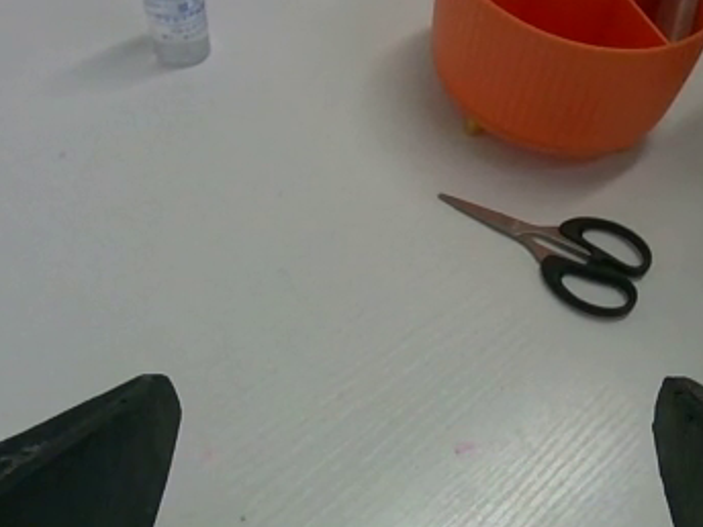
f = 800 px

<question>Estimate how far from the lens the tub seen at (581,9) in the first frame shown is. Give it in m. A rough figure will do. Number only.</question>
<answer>0.40</answer>
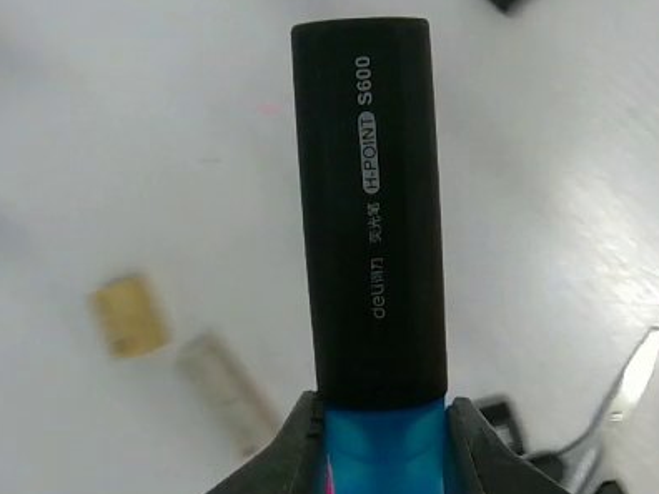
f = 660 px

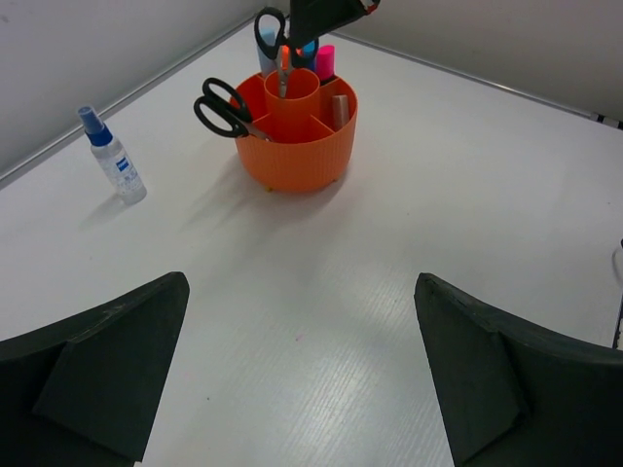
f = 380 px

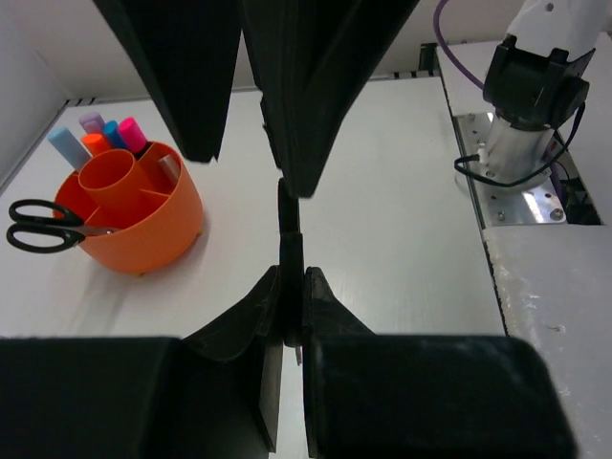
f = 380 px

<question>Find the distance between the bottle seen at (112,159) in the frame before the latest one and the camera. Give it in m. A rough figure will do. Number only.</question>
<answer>0.41</answer>
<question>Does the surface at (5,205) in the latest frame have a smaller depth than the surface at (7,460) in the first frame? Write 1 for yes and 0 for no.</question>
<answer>0</answer>
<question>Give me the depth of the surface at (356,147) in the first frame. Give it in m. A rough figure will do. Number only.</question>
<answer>0.44</answer>
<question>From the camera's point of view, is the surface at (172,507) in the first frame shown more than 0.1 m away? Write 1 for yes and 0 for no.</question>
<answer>1</answer>
